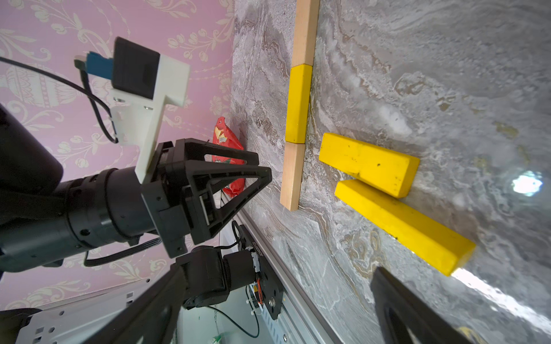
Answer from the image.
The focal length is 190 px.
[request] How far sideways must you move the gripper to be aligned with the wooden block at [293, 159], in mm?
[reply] Right 23 millimeters
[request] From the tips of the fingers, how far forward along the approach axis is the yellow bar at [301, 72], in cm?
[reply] About 20.1 centimeters
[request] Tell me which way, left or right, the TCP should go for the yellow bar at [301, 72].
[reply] Right
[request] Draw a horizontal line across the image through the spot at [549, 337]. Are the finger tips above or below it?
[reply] Above
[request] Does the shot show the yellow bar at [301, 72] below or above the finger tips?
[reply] Above
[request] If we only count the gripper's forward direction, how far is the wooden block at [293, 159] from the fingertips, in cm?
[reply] About 17.7 centimeters
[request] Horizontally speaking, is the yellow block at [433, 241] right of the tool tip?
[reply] Yes
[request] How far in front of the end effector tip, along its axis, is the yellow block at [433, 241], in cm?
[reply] About 2.2 centimeters
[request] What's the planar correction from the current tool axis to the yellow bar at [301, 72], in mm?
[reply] Right 30 millimeters, then up 80 millimeters
